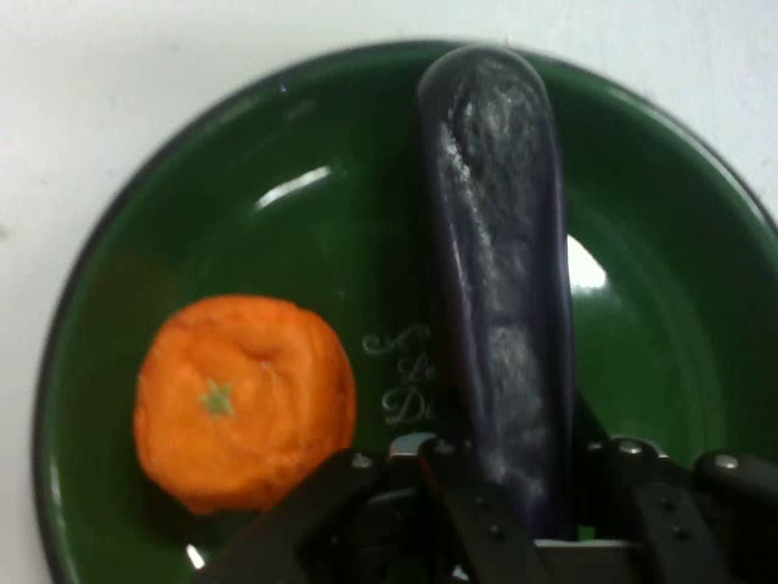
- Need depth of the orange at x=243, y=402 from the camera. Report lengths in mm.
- 182 millimetres
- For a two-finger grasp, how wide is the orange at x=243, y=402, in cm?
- 5.7 centimetres
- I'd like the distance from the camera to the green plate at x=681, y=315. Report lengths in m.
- 0.237 metres
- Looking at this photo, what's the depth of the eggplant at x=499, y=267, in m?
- 0.165 metres
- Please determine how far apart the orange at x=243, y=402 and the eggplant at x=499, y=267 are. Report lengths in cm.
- 7.1 centimetres
